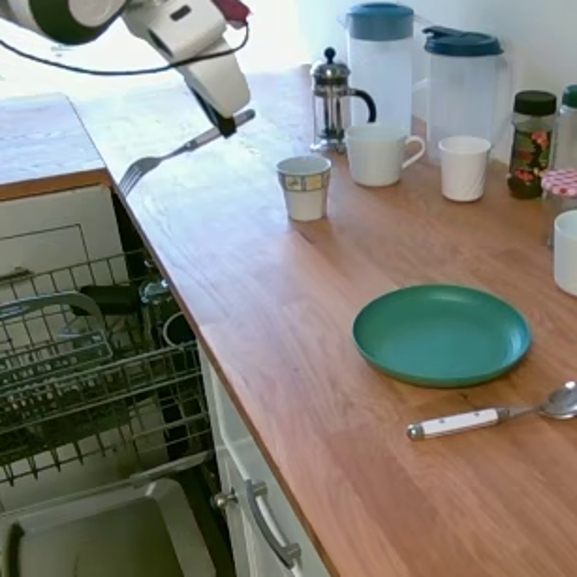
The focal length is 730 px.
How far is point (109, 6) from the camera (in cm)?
64.5
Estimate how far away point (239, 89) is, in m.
0.762
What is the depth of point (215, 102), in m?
0.754
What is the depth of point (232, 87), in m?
0.755
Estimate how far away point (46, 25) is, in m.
0.621
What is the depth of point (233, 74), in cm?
74.7
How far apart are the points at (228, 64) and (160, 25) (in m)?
0.071
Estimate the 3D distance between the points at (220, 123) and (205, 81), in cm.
14.9
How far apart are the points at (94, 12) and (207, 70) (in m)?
0.120
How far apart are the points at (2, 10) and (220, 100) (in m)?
0.205
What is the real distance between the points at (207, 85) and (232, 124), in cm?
16.1
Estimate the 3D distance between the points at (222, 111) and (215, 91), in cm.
2.6
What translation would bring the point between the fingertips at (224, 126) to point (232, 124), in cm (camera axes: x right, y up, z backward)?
1.2, -0.1, 1.0
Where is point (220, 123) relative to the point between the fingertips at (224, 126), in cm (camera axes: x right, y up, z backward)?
0.2, -0.3, 2.7
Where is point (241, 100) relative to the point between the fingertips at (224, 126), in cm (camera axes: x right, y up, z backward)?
5.0, -1.1, 13.7
